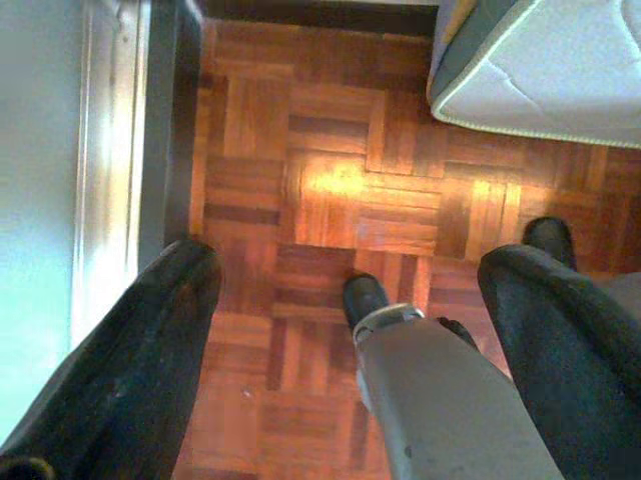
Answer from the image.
point (x=88, y=179) depth estimate: 51.2 centimeters
point (x=599, y=41) z distance from camera: 28.0 centimeters
sensor-to-point (x=588, y=40) distance: 28.0 centimeters
estimated depth of point (x=229, y=172): 64.2 centimeters
depth of point (x=452, y=289): 65.6 centimeters
range to point (x=313, y=354): 66.8 centimeters
